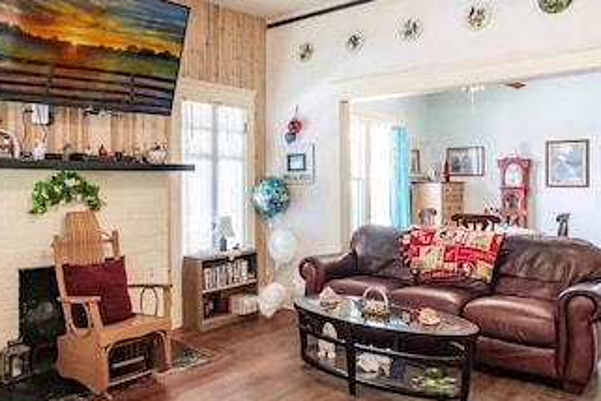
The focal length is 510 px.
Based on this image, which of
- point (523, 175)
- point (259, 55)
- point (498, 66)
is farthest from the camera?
point (523, 175)

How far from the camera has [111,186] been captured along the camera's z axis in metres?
3.89

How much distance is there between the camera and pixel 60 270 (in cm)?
328

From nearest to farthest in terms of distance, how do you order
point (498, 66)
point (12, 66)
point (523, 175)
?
point (12, 66)
point (498, 66)
point (523, 175)

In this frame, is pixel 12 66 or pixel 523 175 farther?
pixel 523 175

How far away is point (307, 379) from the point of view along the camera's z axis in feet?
11.9

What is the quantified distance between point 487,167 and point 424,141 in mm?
1093

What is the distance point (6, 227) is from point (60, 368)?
1033mm

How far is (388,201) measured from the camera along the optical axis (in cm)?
791

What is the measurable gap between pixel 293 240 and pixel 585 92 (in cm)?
541

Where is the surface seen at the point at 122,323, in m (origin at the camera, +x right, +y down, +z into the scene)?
(-1.21, 0.82, 3.31)

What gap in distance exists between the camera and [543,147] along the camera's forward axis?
8.73 m

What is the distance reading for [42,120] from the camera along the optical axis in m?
3.46

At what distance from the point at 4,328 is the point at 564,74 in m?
4.49

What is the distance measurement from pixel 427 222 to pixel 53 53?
6.58 m

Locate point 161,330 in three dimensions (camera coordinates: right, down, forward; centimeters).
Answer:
(-96, 89, 340)

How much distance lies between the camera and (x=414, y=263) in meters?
4.67

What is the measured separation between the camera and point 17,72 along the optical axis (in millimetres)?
3171

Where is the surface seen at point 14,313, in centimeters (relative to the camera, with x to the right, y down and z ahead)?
(-199, 79, 328)

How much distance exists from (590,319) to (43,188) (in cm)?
368

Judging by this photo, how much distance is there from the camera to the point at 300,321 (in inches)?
152

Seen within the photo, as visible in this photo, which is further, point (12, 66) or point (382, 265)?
point (382, 265)

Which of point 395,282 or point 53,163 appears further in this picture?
point 395,282
